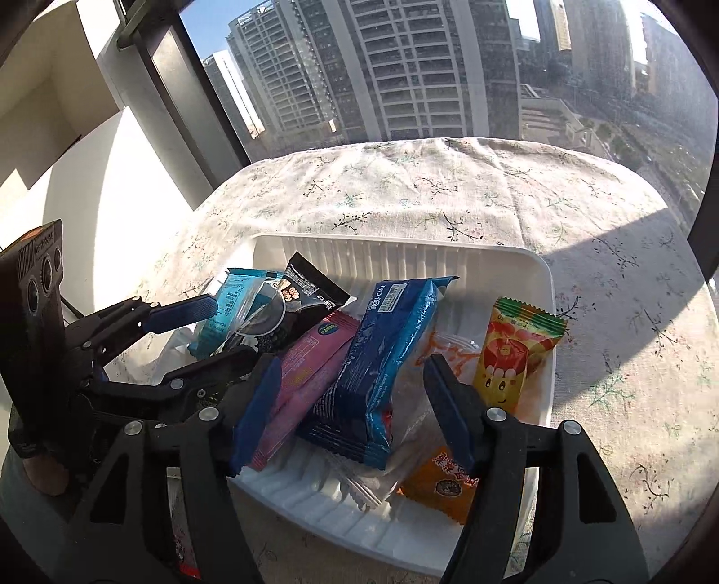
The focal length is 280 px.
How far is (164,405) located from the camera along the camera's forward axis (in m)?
0.101

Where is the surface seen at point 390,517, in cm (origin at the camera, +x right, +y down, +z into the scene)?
(2.1, 12.3, 11.4)

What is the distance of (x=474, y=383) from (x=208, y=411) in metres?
0.120

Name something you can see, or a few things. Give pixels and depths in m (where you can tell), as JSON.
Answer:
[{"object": "black packet", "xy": [310, 288], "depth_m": 0.198}, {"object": "clear wrapper", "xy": [360, 485]}, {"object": "white ribbed tray", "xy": [517, 271], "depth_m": 0.166}, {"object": "dark blue roll-cake packet", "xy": [387, 351], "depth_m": 0.147}, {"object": "orange packet", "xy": [441, 481], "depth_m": 0.110}, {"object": "pink packet", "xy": [310, 373], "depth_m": 0.162}]

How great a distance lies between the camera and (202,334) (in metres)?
0.202

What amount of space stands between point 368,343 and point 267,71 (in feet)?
1.806

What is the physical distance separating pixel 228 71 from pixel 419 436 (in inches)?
26.91

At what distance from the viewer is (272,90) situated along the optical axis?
439 mm

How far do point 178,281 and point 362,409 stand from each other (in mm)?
322

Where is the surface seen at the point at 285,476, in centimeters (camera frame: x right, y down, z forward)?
(-4.2, 11.4, 14.1)

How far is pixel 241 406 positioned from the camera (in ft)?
0.255

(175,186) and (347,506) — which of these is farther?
(175,186)

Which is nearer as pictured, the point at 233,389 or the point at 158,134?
the point at 233,389

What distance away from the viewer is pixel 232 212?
40.6 centimetres

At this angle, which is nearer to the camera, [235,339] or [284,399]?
[284,399]

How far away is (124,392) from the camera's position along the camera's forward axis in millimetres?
96

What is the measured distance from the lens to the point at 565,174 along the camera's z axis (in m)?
0.250

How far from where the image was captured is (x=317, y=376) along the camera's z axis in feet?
0.524
